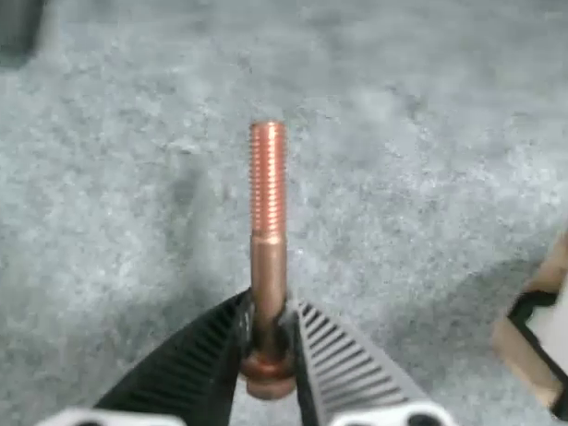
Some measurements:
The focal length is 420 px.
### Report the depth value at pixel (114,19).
~0.133 m

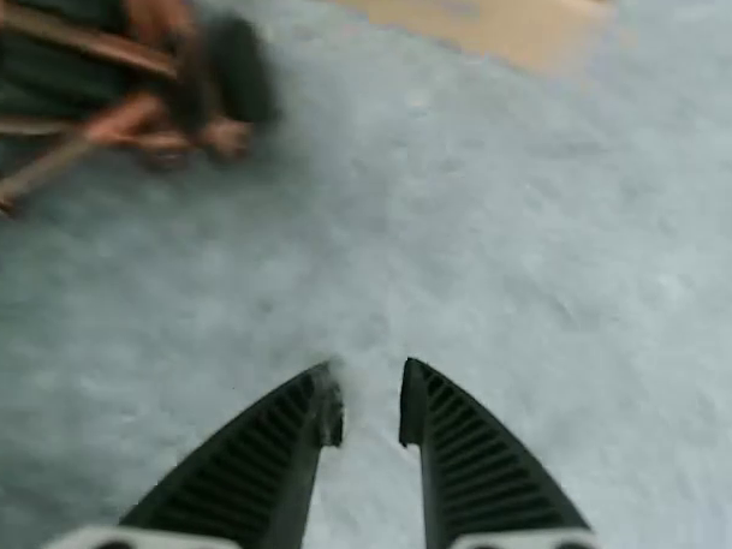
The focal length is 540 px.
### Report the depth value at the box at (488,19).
~0.200 m

